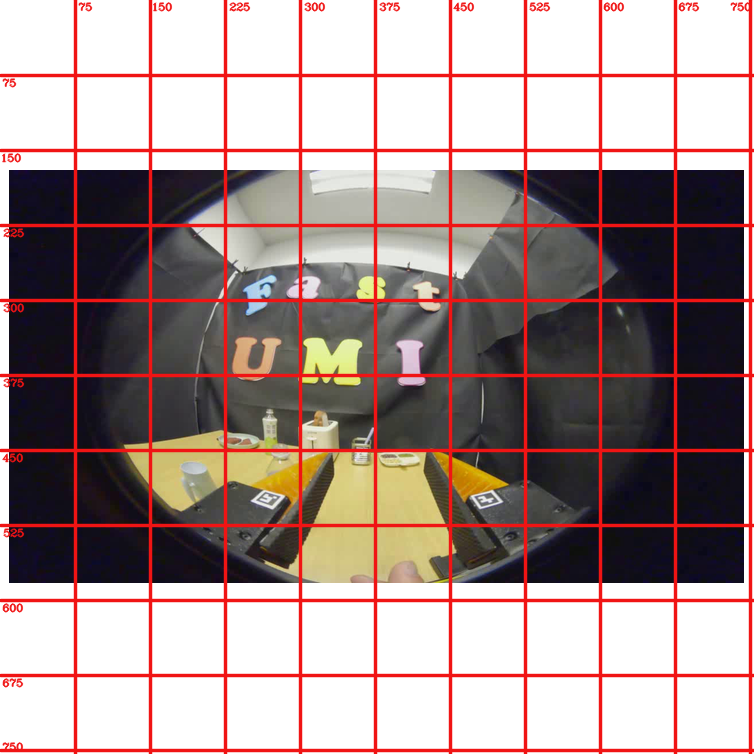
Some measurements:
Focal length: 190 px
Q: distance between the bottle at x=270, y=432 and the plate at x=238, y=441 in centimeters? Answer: Around 23.3 cm, point to point.
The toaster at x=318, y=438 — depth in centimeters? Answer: About 59.9 cm from the camera.
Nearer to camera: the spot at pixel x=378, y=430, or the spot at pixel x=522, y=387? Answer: The spot at pixel x=522, y=387 is nearer.
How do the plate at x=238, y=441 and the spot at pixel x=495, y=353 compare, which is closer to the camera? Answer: Closer: the plate at x=238, y=441
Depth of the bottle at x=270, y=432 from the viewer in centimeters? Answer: It's about 60.6 cm away.
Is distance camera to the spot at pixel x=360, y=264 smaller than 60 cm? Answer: No
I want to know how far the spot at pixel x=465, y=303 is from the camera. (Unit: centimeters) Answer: Depth: 107.6 cm.
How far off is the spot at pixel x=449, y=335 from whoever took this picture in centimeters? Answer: Estimated at 104.2 cm.
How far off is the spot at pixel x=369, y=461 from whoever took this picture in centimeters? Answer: 64.1 cm or so.
